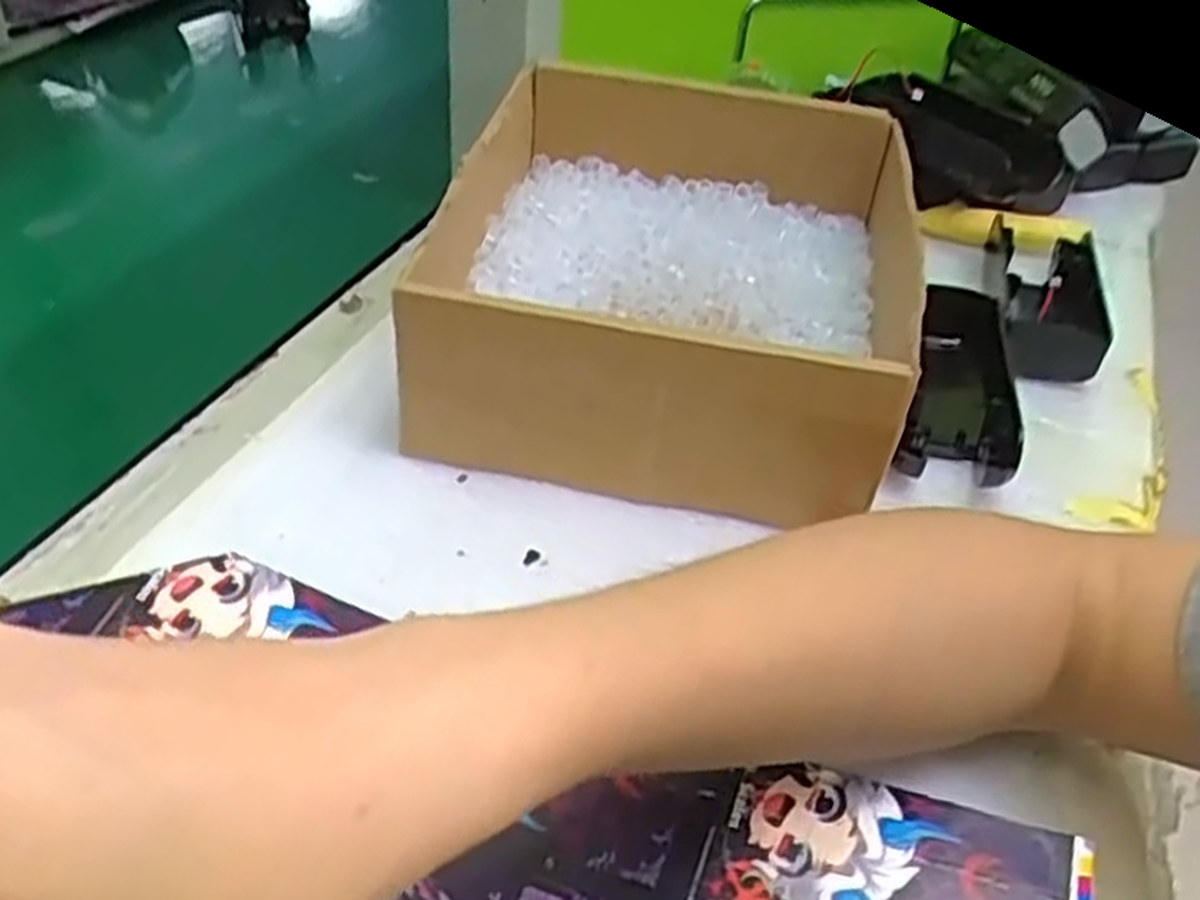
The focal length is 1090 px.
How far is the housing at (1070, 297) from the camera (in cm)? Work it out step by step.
Endpoints: (1000, 214), (1038, 381)
Real span ≈ 7.5 cm
Span in pixels = sqrt((1038 - 1000)^2 + (381 - 214)^2) = 171 px
Depth = focal length * real span / span in pixels = 1090 * 7.5 / 171 = 47.8 cm
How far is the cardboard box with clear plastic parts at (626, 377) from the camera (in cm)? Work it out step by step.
Endpoints: (392, 294), (923, 294)
Real span ≈ 21.7 cm
Span in pixels = 923 - 392 = 531 px
Depth = focal length * real span / span in pixels = 1090 * 21.7 / 531 = 44.5 cm
